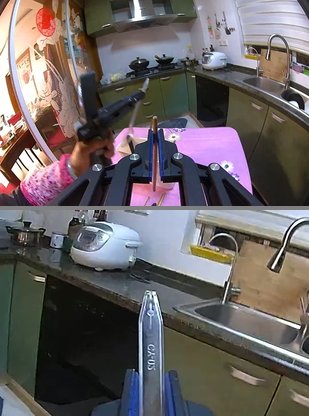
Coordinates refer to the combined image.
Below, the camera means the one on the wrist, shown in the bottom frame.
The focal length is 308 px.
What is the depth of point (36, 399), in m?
1.451
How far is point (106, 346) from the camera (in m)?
1.103
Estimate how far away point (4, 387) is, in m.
1.609
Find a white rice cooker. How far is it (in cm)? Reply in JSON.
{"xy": [105, 244], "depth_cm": 130.1}
